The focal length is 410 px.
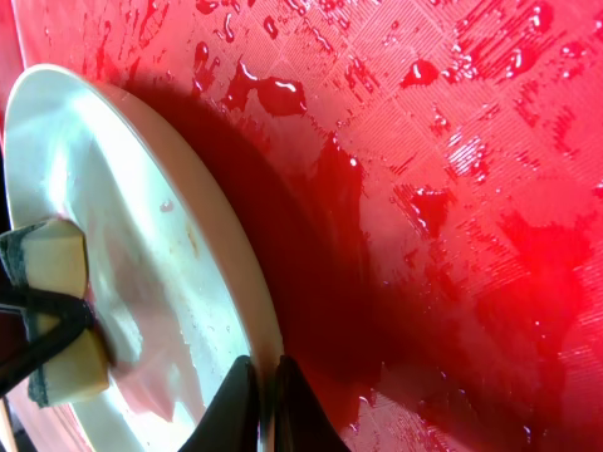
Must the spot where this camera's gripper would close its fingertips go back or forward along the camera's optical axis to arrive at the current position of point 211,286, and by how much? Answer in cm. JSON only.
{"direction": "forward", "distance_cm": 2.3}

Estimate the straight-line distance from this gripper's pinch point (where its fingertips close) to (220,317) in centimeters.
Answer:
3.0

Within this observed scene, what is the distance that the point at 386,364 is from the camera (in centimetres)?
8.9

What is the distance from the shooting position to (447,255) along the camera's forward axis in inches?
2.94

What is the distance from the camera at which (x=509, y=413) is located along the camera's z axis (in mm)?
75

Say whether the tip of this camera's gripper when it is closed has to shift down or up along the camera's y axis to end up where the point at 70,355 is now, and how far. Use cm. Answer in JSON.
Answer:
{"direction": "down", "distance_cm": 2.8}

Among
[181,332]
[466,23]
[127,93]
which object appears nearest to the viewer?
[466,23]

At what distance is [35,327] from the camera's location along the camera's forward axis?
6.97 inches

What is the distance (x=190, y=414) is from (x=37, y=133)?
0.126 m

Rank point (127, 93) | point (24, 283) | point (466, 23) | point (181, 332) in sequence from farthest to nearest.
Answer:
1. point (24, 283)
2. point (181, 332)
3. point (127, 93)
4. point (466, 23)

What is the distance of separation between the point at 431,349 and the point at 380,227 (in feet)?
0.084

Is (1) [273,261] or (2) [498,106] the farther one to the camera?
(1) [273,261]

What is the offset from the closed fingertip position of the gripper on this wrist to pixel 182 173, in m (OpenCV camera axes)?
(-0.020, -0.047, 0.002)

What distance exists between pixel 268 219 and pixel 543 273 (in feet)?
0.192

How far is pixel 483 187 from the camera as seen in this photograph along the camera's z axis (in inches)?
2.67

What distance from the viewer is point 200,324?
0.424ft

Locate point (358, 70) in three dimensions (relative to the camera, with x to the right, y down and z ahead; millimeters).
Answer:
(10, -29, 76)

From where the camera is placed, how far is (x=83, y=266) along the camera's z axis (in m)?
0.179

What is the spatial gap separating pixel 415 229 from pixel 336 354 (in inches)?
1.53

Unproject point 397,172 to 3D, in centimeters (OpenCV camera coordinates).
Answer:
(1.7, -1.0, 7.6)

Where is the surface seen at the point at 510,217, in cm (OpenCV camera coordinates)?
(3.3, -0.1, 6.7)

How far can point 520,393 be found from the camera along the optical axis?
7.3cm

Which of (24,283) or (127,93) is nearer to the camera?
(127,93)

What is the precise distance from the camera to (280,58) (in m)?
0.087

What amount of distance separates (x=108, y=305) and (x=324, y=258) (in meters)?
0.127

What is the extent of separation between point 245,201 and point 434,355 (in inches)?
2.21
